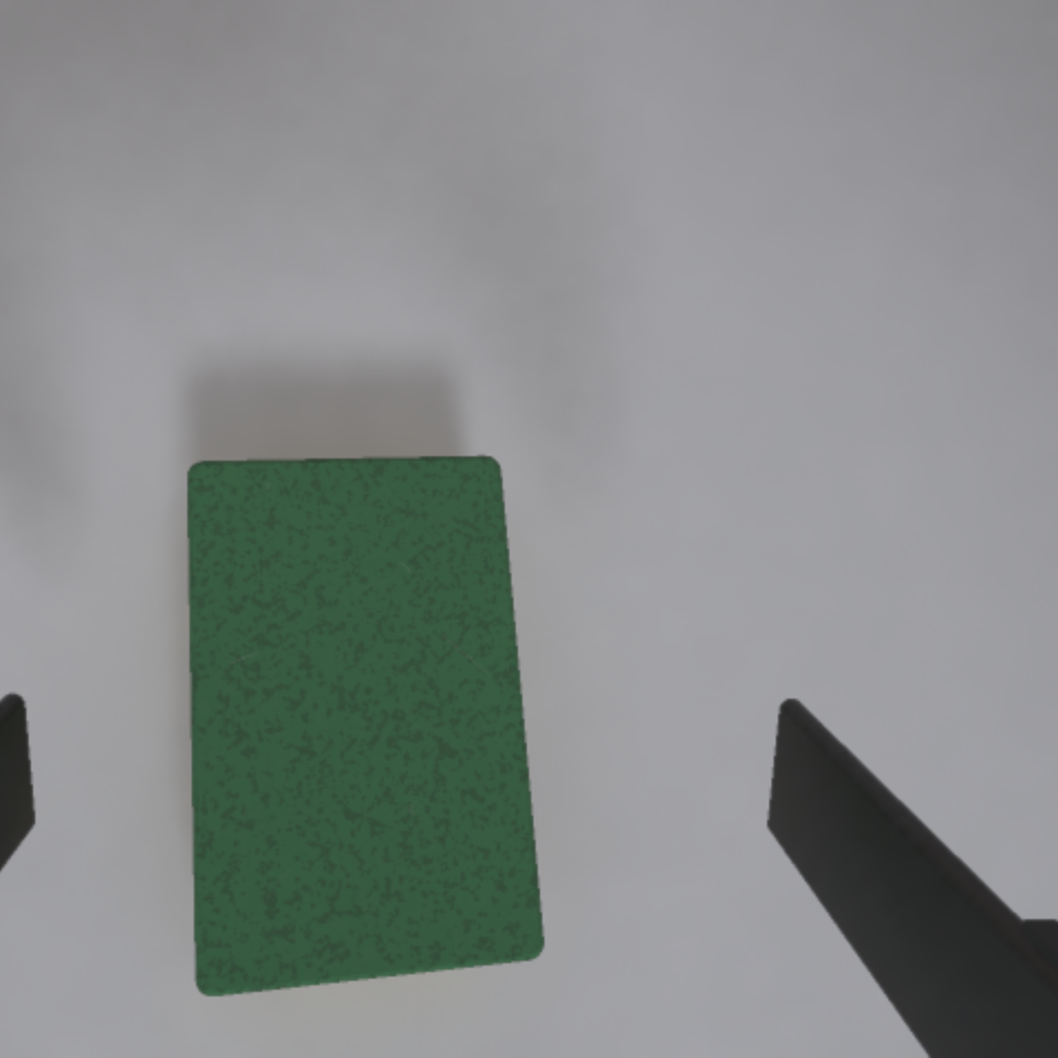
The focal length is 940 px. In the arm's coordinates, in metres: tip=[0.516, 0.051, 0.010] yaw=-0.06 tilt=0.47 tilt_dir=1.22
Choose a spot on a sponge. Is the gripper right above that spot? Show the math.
Sponge: at (355, 724)
Going straight down, the gripper lands at: (380, 759)
Gap right in the picture ~ -0.004 m
Gap up in the picture ~ 0.006 m
Picture right, in the arm's axes = (cos(yaw), sin(yaw)) = (cos(-0.06), sin(-0.06)) = (0.998, -0.060)
Picture up, in the arm's axes = (-sin(yaw), cos(yaw)) = (0.060, 0.998)
Move = gap right * picture right + gap up * picture up = -0.004 * (0.998, -0.060) + 0.006 * (0.060, 0.998) = (-0.004, 0.006) m
Target = tip + move = (0.516, 0.051) + (-0.004, 0.006) = (0.512, 0.057) m
Length of the move = sqrt((-0.004)**2 + 0.006**2) = 0.007 m
Lined up (within 0.02 m)? 0.007 < 0.02, so yes
